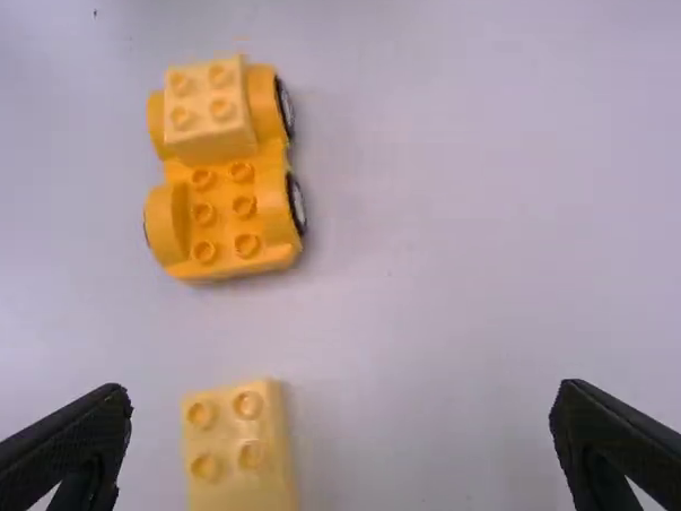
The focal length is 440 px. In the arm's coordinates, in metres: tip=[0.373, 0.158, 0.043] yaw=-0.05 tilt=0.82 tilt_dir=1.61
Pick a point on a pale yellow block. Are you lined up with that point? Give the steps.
Pale yellow block: pixel (208, 120)
Spot straight below the gripper: (364, 410)
Gap right in the image ≈ -0.055 m
Gap up in the image ≈ 0.105 m
Image right, in the arm's axes = (cos(yaw), sin(yaw)) = (cos(-0.05), sin(-0.05)) = (0.999, -0.050)
Image up, in the arm's axes = (-sin(yaw), cos(yaw)) = (0.050, 0.999)
Move = gap right · image right + gap up · image up = -0.055 · (0.999, -0.050) + 0.105 · (0.050, 0.999) = (-0.050, 0.108) m
Goal = tip + move = (0.373, 0.158) + (-0.050, 0.108) = (0.323, 0.266) m
Length of the move = √((-0.050)² + 0.108²) = 0.119 m
Lined up (within 0.02 m)? 0.119 ≥ 0.02, so no
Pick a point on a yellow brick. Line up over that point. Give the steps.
Yellow brick: pixel (238, 458)
Spot straight below the gripper: (364, 410)
Gap right in the image ≈ -0.040 m
Gap up in the image ≈ -0.015 m
Image right, in the arm's axes = (cos(yaw), sin(yaw)) = (cos(-0.05), sin(-0.05)) = (0.999, -0.050)
Image up, in the arm's axes = (-sin(yaw), cos(yaw)) = (0.050, 0.999)
Move = gap right · image right + gap up · image up = -0.040 · (0.999, -0.050) + (-0.015) · (0.050, 0.999) = (-0.041, -0.013) m
Goal = tip + move = (0.373, 0.158) + (-0.041, -0.013) = (0.332, 0.145) m
Length of the move = √((-0.041)² + (-0.013)²) = 0.043 m
Lined up to begin with (within 0.02 m)? 0.043 ≥ 0.02, so no
